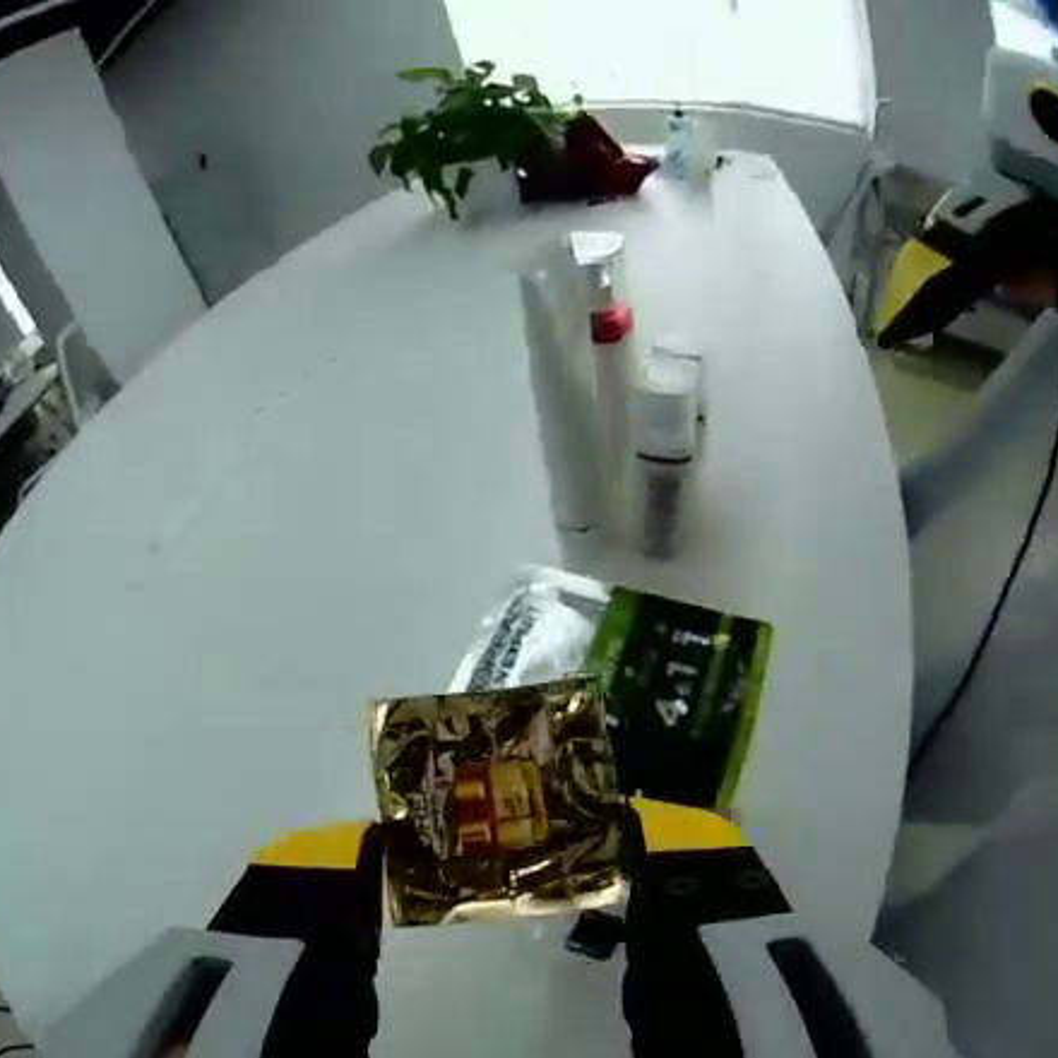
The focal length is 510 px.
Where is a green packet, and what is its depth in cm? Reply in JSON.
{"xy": [681, 698], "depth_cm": 24.0}
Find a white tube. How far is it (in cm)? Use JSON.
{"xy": [554, 395], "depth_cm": 20.4}
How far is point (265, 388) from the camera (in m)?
0.554
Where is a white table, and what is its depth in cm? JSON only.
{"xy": [256, 530], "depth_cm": 39.7}
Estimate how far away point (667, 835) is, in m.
0.084
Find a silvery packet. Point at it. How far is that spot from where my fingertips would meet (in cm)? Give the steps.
Where the fingertips would meet: at (472, 773), depth ≈ 12.4 cm
Silvery packet: at (527, 631), depth ≈ 28.3 cm
Ahead = object depth − fingertip depth = 28.3 − 12.4 = 15.9 cm
Right of the fingertips ≈ 2.8 cm
Down from the fingertips ≈ -2.0 cm
Distance = √(ahead² + right² + down²) = √(15.9² + 2.8² + (-2.0)²) = 16.3 cm
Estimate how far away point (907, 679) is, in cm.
20.8
